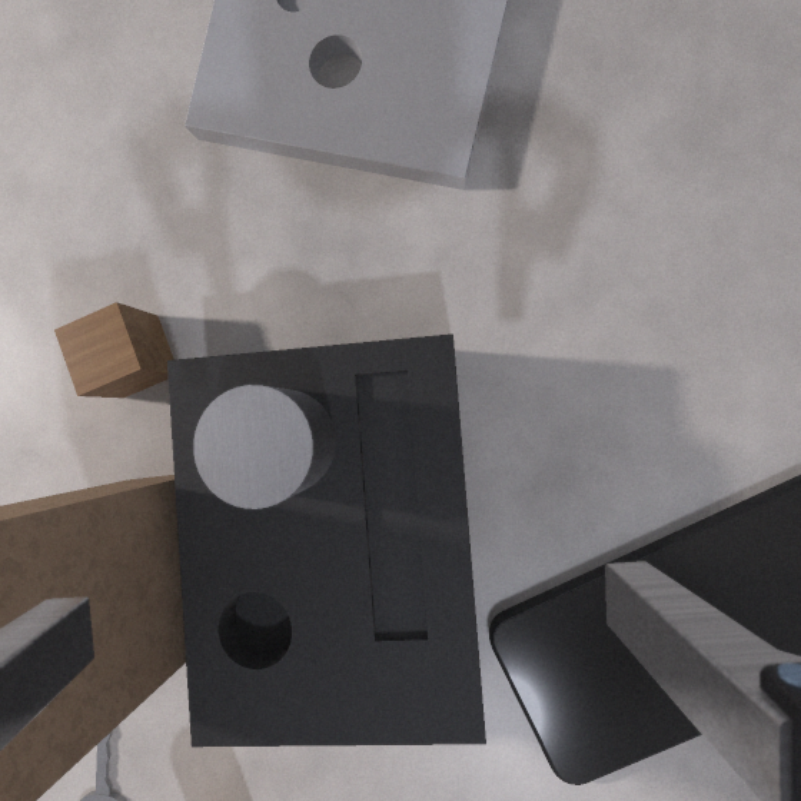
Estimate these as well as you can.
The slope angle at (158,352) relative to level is 90°.
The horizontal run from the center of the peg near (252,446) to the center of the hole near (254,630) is 0.070 m.
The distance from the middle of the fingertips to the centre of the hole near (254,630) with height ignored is 0.065 m.
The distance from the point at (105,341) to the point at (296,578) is 0.129 m.
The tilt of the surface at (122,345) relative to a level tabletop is 1°.
